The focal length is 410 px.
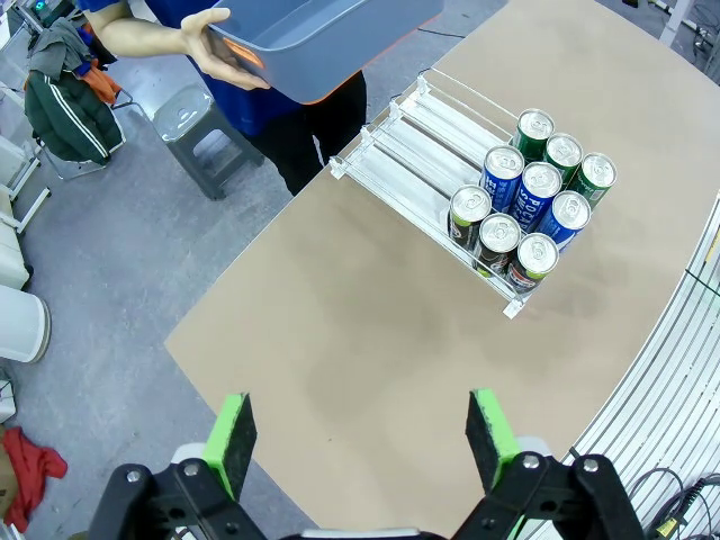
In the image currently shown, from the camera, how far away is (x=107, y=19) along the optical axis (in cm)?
46.7

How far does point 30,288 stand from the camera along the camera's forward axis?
1.90 meters

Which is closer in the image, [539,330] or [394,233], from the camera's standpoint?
[539,330]

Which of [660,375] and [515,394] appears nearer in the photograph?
[515,394]

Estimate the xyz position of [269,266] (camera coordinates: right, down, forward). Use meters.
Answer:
(-0.151, -0.012, 0.652)

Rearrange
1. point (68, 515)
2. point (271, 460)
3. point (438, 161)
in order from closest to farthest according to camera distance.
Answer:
point (271, 460) → point (438, 161) → point (68, 515)

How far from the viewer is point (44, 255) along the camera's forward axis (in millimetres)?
1936

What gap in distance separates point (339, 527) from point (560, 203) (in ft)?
1.79

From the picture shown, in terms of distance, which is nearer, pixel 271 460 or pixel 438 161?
pixel 271 460

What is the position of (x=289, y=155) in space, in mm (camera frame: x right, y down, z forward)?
(-170, -278, 922)

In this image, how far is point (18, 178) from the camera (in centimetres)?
214.8

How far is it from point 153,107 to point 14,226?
1260 millimetres

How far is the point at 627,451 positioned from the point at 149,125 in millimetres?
2553

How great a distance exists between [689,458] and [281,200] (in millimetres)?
1683

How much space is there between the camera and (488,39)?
2.295 ft

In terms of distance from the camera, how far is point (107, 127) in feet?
5.94

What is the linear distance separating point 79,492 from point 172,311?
1.15m

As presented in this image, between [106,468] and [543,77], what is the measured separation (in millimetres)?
2231

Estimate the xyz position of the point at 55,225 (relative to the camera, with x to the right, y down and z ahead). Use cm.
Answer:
(-188.3, -29.3, 198.0)

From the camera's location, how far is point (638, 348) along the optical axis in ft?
1.67

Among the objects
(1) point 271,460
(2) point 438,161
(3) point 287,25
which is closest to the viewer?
(3) point 287,25

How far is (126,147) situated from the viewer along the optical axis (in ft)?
6.62

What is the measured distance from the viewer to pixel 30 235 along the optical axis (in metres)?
2.02
